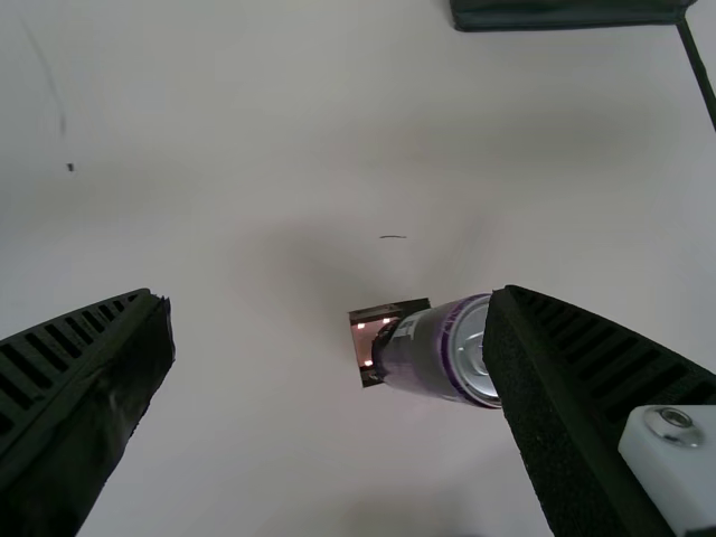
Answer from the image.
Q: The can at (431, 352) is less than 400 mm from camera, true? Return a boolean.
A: True
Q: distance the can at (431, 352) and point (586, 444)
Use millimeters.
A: I get 159 mm.
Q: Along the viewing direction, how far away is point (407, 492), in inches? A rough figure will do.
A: Looks like 13 in.
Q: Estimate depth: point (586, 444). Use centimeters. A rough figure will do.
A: It's roughly 7 cm from the lens.
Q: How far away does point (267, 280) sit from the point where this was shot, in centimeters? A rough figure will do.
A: It's 34 cm away.
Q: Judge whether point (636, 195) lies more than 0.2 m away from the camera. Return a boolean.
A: True
